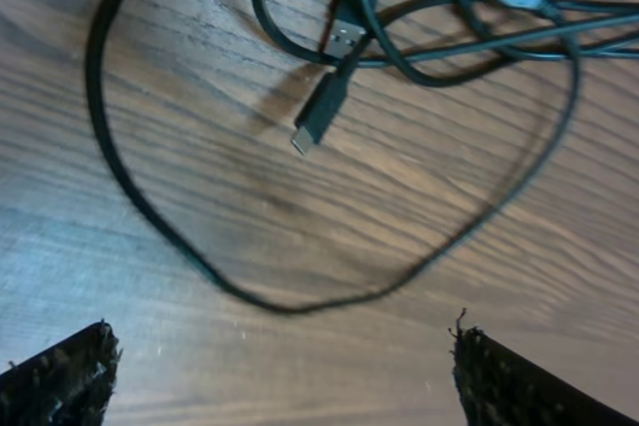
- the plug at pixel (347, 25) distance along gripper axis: 9.8 cm
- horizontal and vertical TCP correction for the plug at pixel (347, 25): 2.3 cm to the right / 6.9 cm up
